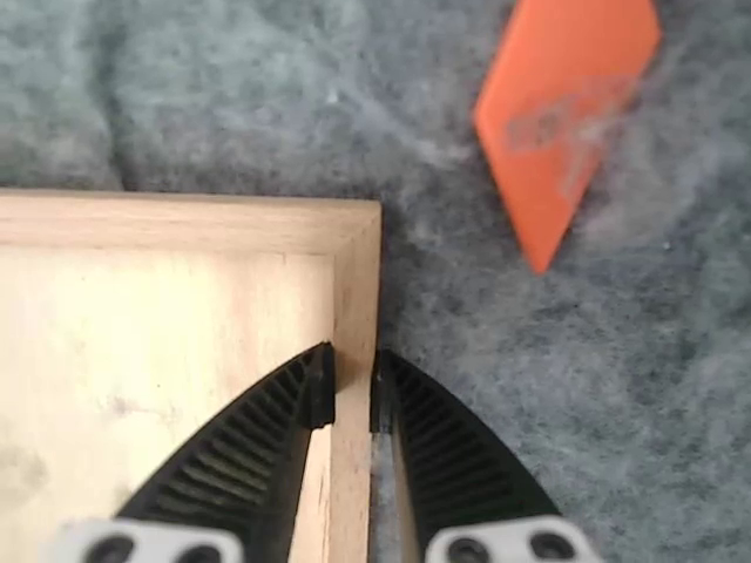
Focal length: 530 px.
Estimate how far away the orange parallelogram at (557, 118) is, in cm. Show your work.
Physical span ≈ 2.6 cm
Endpoints: (484, 83), (605, 141)
Span in the image = √((605 − 484)² + (141 − 83)²) = 134 px
Depth = focal length × physical span / span in the image = 530 × 2.6 / 134 = 10.3 cm
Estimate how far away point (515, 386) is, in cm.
12.7
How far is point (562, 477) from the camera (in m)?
0.135
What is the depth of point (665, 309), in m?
0.119
